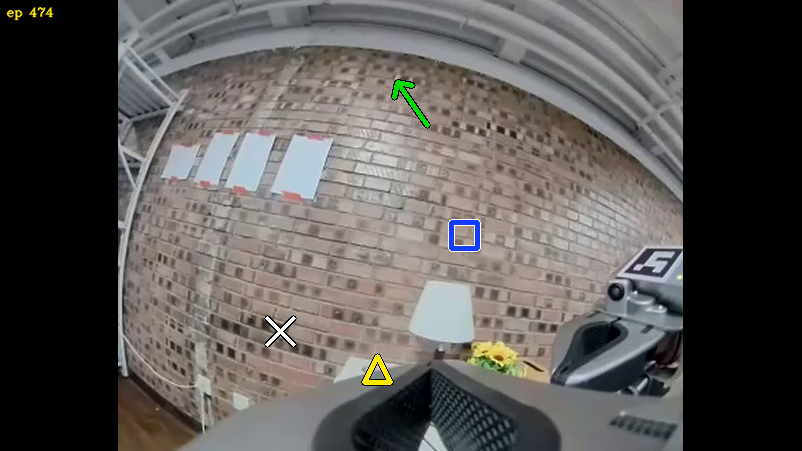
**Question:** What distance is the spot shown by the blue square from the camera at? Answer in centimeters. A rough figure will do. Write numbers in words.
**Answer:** Eighty-five centimetres.

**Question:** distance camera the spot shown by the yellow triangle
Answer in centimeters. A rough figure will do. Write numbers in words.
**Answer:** Sixty-three centimetres.

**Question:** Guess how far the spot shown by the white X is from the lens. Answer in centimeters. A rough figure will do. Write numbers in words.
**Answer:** Seventy-three centimetres.

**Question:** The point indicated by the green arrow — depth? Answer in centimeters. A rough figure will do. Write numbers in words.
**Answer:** One hundred four centimetres.

